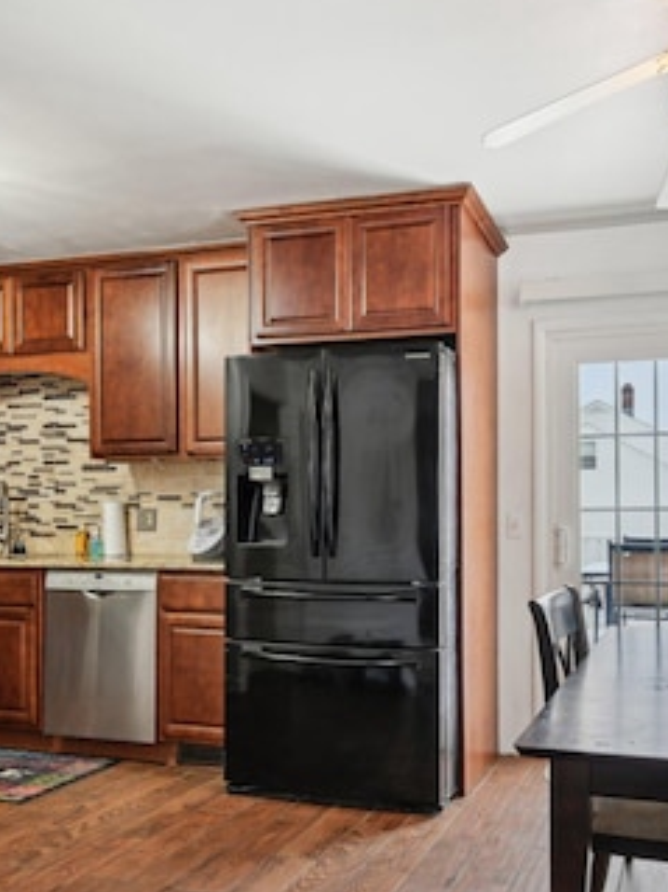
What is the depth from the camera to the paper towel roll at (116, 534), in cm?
485.5
